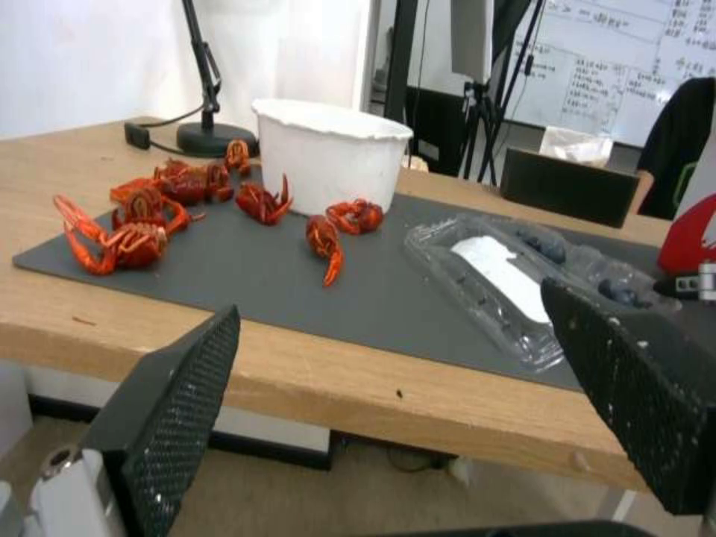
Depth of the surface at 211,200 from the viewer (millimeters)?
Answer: 457
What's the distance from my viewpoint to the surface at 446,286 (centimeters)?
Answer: 35.3
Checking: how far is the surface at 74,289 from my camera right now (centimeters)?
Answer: 27.6
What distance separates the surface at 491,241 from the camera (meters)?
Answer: 0.393
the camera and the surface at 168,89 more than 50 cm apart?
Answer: yes
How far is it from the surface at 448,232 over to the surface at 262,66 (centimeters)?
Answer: 56.3
